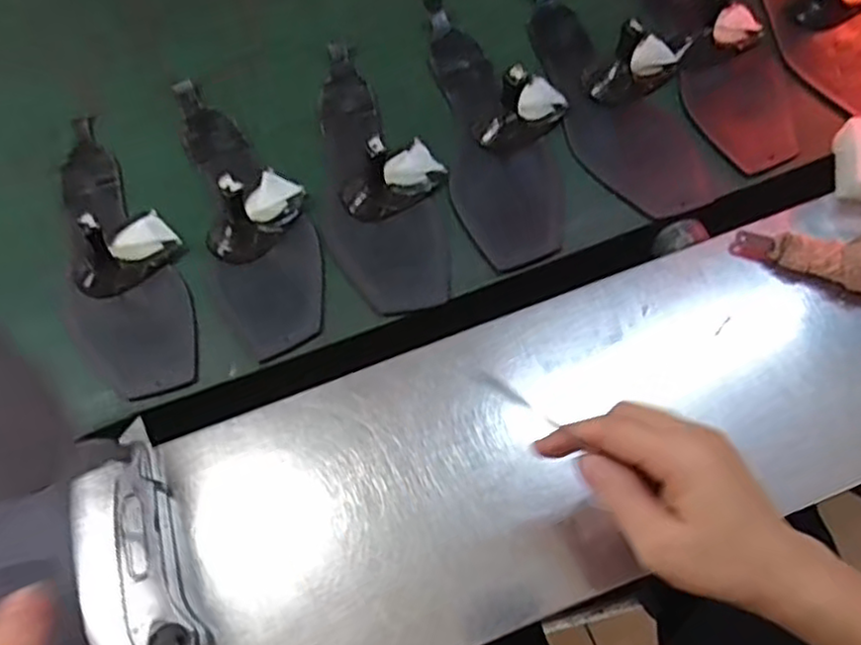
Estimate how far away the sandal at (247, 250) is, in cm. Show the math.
Endpoints: (196, 85), (255, 360)
True size ~ 21.0 cm
Size in the image = sqrt((255 - 196)**2 + (360 - 85)**2) = 281 px
Focal length ~ 690 px
Depth = focal length * true size / size in the image = 690 * 21.0 / 281 = 51.6 cm
